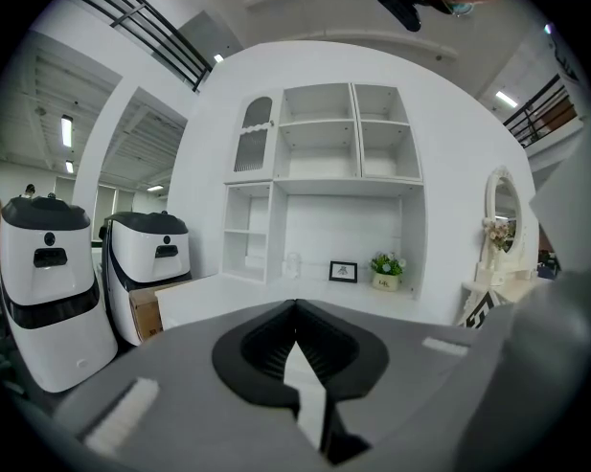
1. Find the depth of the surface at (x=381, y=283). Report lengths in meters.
Around 0.604 meters.
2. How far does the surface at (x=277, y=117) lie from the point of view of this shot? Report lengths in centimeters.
About 63.7 centimeters.
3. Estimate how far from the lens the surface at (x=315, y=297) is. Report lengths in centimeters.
About 56.1 centimeters from the camera.
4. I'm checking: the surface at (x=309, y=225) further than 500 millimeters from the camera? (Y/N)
Y
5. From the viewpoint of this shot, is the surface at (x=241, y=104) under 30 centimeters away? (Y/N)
N
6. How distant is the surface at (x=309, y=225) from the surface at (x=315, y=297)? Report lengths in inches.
Roughly 17.1 inches.
